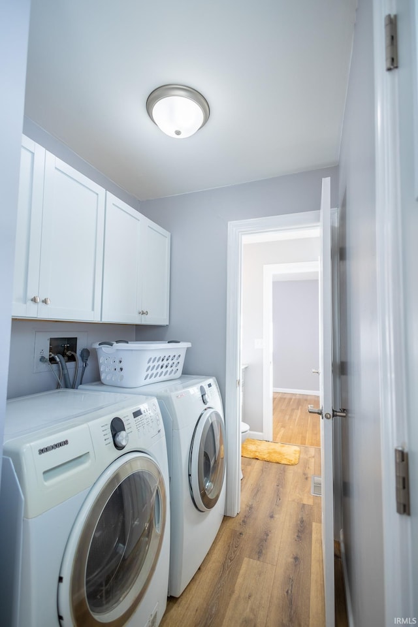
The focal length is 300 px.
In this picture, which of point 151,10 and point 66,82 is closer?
point 151,10

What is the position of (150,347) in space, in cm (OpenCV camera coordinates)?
(-33, 19, 168)

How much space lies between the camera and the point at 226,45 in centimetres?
121

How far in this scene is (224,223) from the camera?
2305mm

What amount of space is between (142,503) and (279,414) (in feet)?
12.7

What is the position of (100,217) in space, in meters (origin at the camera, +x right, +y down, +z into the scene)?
(-0.60, -0.54, 1.68)

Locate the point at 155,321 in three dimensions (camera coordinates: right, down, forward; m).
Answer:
(-0.40, 0.06, 2.25)

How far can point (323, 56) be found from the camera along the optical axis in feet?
4.10

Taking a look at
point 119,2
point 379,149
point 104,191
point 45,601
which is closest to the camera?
point 379,149

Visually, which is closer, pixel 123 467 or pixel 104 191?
pixel 123 467

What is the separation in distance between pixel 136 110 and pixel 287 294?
5274mm

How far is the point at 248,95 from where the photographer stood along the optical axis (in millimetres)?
1451

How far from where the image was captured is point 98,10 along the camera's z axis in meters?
1.08

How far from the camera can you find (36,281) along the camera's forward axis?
1290mm

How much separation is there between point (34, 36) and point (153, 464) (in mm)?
1743

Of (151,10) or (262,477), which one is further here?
(262,477)

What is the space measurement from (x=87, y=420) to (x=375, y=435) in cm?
91

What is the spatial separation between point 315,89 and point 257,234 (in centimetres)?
98

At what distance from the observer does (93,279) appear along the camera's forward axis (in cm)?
164

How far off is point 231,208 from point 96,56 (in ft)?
4.11

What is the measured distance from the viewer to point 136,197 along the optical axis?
2580 mm

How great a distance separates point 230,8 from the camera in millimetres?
1066

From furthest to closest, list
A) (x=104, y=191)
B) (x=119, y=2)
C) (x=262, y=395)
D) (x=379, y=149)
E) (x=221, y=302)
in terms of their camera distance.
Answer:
(x=262, y=395) → (x=221, y=302) → (x=104, y=191) → (x=119, y=2) → (x=379, y=149)
